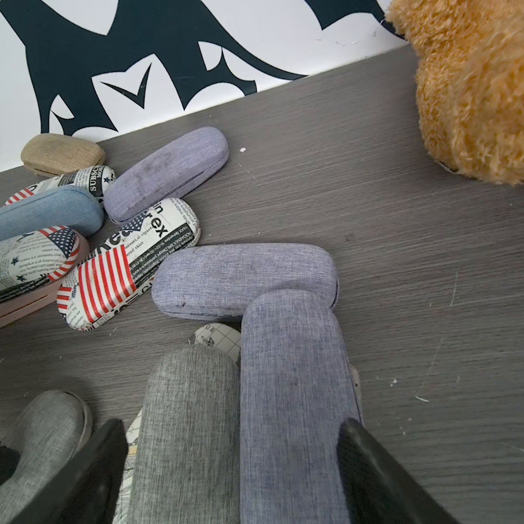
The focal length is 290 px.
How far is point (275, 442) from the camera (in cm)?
14.2
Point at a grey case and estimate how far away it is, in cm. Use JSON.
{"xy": [182, 164], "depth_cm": 32.4}
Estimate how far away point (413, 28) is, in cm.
22.4
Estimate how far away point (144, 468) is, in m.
0.150
